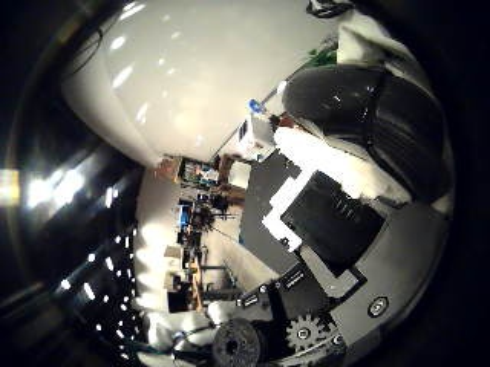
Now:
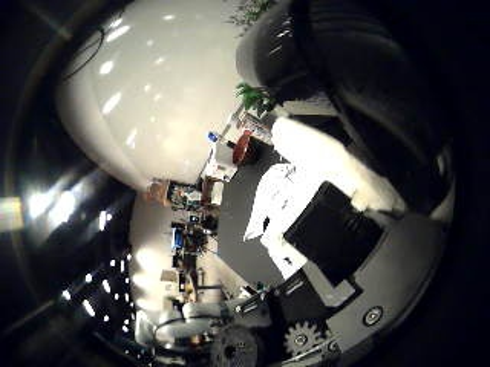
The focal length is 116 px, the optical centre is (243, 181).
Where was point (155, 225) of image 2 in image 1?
[163, 201]
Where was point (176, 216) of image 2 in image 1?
[184, 193]
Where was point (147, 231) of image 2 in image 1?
[155, 207]
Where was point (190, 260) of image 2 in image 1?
[195, 237]
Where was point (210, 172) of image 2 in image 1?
[243, 149]
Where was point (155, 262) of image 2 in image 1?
[160, 237]
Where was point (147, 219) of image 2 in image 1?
[155, 195]
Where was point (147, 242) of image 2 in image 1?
[154, 217]
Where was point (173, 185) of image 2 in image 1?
[186, 162]
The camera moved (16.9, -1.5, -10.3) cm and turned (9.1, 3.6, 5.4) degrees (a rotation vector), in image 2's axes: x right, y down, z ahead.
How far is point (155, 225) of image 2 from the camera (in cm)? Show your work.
Same point in image 1: (163, 201)
Lens distortion: too large to triangulate
Depth ≈ 443.7 cm
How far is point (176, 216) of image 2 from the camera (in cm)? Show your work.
Same point in image 1: (184, 193)
Lens distortion: too large to triangulate
Depth ≈ 503.5 cm
